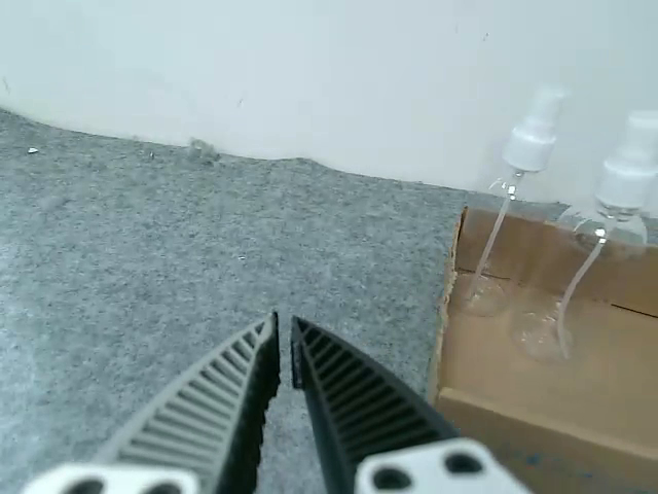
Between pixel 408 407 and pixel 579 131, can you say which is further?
pixel 579 131

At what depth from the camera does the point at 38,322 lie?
33.3 centimetres

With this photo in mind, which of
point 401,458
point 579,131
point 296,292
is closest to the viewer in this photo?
point 401,458

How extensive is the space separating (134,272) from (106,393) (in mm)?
112

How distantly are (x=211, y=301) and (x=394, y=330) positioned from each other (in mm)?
142

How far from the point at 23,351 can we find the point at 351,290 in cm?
23.8

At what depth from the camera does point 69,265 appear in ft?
1.233

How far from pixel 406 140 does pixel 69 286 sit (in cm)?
37.9

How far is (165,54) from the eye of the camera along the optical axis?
1.781 feet

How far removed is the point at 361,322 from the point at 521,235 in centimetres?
15.1

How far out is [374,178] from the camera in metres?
0.509

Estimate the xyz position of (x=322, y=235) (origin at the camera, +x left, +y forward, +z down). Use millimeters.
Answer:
(5, 428, -13)

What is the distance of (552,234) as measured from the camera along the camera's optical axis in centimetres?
37.2

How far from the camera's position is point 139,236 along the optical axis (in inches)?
15.99

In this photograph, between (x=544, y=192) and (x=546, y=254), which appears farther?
(x=544, y=192)

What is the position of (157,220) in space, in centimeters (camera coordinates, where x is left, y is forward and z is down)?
(15.4, 42.1, -2.6)

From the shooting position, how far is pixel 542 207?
0.537 meters

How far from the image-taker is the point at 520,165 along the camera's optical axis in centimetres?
28.2

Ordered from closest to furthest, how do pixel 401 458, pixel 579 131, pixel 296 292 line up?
pixel 401 458 < pixel 296 292 < pixel 579 131

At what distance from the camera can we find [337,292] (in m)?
0.379

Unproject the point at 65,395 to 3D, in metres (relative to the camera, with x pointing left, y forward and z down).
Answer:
(0.162, 0.287, 0.090)

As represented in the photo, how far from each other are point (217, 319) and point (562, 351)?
0.261 metres

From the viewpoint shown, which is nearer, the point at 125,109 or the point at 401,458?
the point at 401,458
